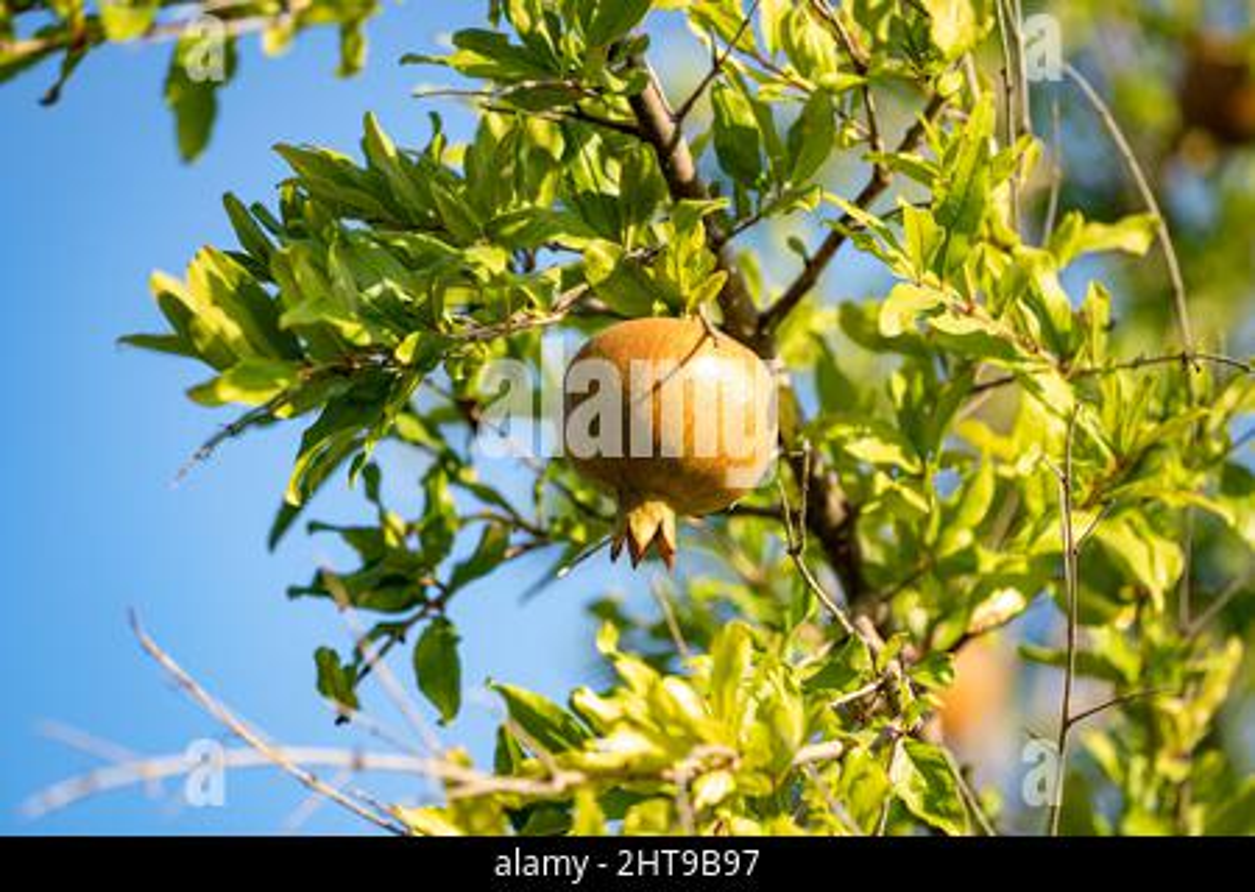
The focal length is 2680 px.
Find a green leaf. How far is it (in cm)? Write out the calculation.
Position in the image: (199, 85)
Edge pixels: (185, 160), (207, 29)
Size in pixels = sqrt((207 - 185)**2 + (160 - 29)**2) = 133 px
Physical size ~ 5.0 cm
Depth = focal length * physical size / size in pixels = 2680 * 5.0 / 133 = 100.8 cm
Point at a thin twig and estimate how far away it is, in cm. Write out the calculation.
Position in the image: (1072, 628)
Edge pixels: (1055, 834), (1077, 411)
Size in pixels = sqrt((1077 - 1055)**2 + (834 - 411)**2) = 424 px
Physical size ~ 15.5 cm
Depth = focal length * physical size / size in pixels = 2680 * 15.5 / 424 = 98.0 cm
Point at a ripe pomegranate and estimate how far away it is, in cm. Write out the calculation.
Position in the image: (667, 425)
Edge pixels: (667, 564), (673, 319)
Size in pixels = sqrt((673 - 667)**2 + (564 - 319)**2) = 245 px
Physical size ~ 8.9 cm
Depth = focal length * physical size / size in pixels = 2680 * 8.9 / 245 = 97.4 cm
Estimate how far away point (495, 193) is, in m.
1.013
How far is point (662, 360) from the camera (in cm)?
96.1
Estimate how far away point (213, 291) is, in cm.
96.0
